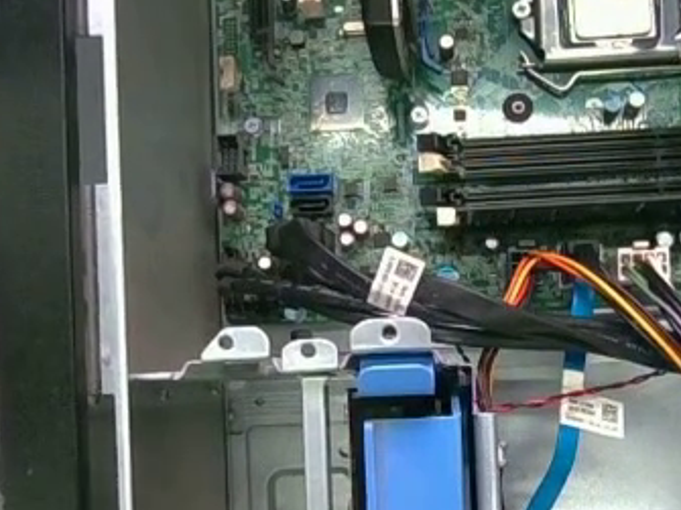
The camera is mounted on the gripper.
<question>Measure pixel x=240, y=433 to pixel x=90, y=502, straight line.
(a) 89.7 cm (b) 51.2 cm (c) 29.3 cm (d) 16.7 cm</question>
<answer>(d)</answer>
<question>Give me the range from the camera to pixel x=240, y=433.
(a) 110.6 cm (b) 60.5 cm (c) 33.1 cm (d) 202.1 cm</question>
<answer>(c)</answer>
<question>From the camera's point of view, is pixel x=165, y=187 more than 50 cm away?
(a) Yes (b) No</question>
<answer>(b)</answer>
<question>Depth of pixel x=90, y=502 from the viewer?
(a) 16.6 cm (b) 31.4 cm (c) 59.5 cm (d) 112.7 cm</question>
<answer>(a)</answer>
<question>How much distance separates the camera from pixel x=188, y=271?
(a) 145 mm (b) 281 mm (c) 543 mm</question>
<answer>(b)</answer>
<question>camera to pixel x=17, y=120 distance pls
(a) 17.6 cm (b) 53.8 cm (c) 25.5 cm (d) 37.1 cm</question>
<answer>(a)</answer>
